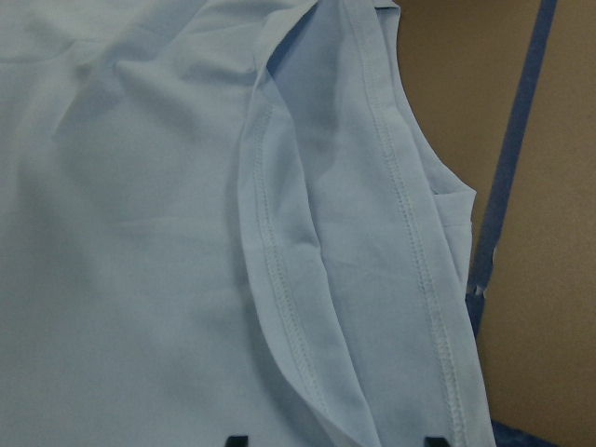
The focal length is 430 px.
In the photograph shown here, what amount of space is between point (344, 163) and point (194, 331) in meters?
0.128

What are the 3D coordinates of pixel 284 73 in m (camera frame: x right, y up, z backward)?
(-0.010, 0.105, -0.304)

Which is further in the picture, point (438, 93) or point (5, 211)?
point (5, 211)

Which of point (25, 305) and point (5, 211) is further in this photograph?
point (5, 211)

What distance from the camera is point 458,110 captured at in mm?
264

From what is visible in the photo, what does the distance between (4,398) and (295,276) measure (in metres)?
0.171

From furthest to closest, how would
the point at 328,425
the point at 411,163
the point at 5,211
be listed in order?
1. the point at 5,211
2. the point at 411,163
3. the point at 328,425

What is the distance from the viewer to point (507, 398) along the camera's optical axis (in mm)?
191

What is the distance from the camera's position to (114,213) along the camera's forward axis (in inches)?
10.83

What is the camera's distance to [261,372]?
0.213 meters

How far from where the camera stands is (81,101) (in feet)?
1.087

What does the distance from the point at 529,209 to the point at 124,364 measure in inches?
9.04

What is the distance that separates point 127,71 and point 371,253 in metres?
0.245

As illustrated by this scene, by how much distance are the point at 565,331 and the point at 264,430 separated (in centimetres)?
14.6

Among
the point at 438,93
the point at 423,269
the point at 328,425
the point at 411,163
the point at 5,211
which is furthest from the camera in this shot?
the point at 5,211

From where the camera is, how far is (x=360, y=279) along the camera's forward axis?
0.225m

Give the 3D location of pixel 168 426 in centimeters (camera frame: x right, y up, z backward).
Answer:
(-6.4, -9.9, -21.0)

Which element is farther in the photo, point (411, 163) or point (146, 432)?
point (411, 163)

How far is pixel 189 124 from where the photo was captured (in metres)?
0.299

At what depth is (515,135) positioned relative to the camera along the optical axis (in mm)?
249

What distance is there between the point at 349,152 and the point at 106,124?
0.181 m

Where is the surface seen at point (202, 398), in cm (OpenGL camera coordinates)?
(-4.8, -8.7, -21.2)

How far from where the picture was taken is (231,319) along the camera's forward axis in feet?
0.749
